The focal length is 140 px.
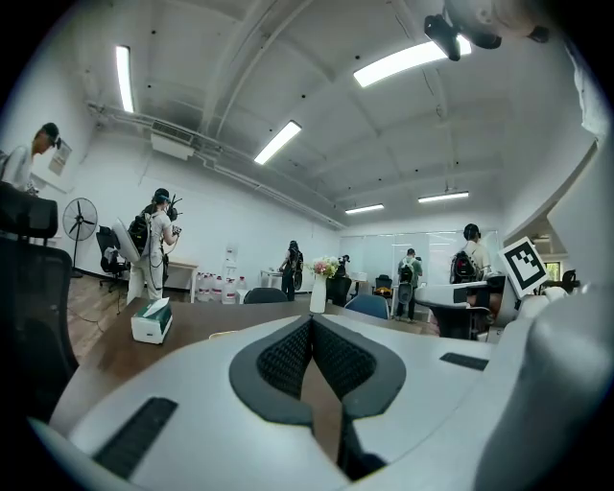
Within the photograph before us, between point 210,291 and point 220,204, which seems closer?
point 210,291

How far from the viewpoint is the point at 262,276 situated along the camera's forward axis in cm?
345.8

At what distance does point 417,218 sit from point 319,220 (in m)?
3.33

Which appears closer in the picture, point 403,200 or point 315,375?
point 315,375

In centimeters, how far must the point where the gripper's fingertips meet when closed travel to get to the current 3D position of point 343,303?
193.8

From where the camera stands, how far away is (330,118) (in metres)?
2.16

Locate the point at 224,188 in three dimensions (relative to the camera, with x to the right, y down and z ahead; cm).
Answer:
(-194.6, -132.1, 301.2)

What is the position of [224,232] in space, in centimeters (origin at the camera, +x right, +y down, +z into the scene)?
(-185.1, -27.1, 297.6)

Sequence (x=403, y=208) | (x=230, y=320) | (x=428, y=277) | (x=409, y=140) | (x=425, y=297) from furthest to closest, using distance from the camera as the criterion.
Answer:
1. (x=403, y=208)
2. (x=428, y=277)
3. (x=409, y=140)
4. (x=230, y=320)
5. (x=425, y=297)

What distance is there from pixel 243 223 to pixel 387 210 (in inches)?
182.64

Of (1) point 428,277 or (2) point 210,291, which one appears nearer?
(2) point 210,291

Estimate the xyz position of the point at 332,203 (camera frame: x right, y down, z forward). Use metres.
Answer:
(0.741, -1.251, 4.304)

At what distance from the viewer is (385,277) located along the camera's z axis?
13.483 feet

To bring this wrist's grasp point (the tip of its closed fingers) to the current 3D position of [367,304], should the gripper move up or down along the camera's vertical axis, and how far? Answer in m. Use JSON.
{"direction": "down", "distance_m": 0.503}

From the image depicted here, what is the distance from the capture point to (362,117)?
80.19 inches

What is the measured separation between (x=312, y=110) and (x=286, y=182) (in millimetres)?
2256

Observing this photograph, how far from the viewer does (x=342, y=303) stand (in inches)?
72.04

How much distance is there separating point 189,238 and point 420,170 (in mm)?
5670

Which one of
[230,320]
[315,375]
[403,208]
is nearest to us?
[315,375]

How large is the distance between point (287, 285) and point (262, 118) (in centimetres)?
343.4

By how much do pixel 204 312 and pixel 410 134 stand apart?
152.31 inches

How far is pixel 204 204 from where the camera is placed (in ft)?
8.83

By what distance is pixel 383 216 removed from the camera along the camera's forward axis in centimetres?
478.3

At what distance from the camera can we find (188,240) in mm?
2442

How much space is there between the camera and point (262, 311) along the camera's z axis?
70.1 centimetres

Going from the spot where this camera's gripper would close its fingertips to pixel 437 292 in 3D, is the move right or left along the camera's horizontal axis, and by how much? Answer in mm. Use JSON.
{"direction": "right", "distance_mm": 163}

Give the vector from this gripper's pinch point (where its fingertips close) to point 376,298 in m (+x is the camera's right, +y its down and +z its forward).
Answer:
(0.630, 0.452, 1.128)
